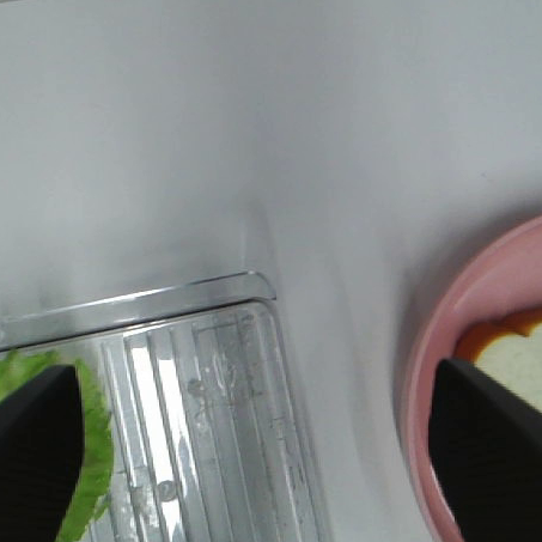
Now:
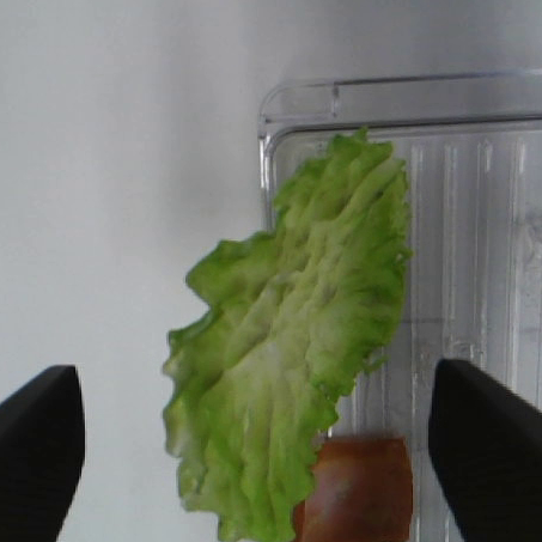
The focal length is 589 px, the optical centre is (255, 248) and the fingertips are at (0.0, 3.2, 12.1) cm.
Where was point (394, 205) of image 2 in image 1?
[82, 388]
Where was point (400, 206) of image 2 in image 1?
[88, 388]
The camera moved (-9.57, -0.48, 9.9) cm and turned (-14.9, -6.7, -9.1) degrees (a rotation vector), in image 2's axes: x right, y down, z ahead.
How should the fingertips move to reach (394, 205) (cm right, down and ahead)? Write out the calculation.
In image 1: (82, 388)
Lens distortion: small
Corrected for the turn = (82, 388) rotated by (14.9, 6.7, 9.1) degrees = (151, 209)
Disparity in x = 151 − 394 = -243 px
Pixels from centre = 151 − 255 = -104 px
Depth = (focal length × move right − pixels from centre × move ahead) / disparity = (589 × (-9.57) − (-104) × 9.9) / (-243) = (-5636.73 − (-1029.6)) / (-243) = -4607.13 / (-243) = 19.0 cm
Right of the camera = (x − centre x) × depth / focal length = (394 − 255) × 19.0 / 589 = 4.5 cm
Down from the camera = (y − centre y) × depth / focal length = (205 − 248) × 19.0 / 589 = -1.4 cm
Offset = (right, down, depth) − fingertips = (4.5, -1.4, 19.0) − (0.0, 3.2, 12.1) = (4.5, -4.6, 6.9) cm
Between the fingers? no
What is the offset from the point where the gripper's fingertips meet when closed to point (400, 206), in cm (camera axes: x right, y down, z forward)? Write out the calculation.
In image 1: (88, 388)
Lens distortion: small
Corrected for the turn = (88, 388) rotated by (14.9, 6.7, 9.1) degrees = (156, 210)
Disparity in x = 156 − 400 = -244 px
Pixels from centre = 156 − 255 = -99 px
Depth = (focal length × move right − pixels from centre × move ahead) / disparity = (589 × (-9.57) − (-99) × 9.9) / (-244) = (-5636.73 − (-980.1)) / (-244) = -4656.63 / (-244) = 19.1 cm
Right of the camera = (x − centre x) × depth / focal length = (400 − 255) × 19.1 / 589 = 4.7 cm
Down from the camera = (y − centre y) × depth / focal length = (206 − 248) × 19.1 / 589 = -1.4 cm
Offset = (right, down, depth) − fingertips = (4.7, -1.4, 19.1) − (0.0, 3.2, 12.1) = (4.7, -4.6, 7.0) cm
Between the fingers? no
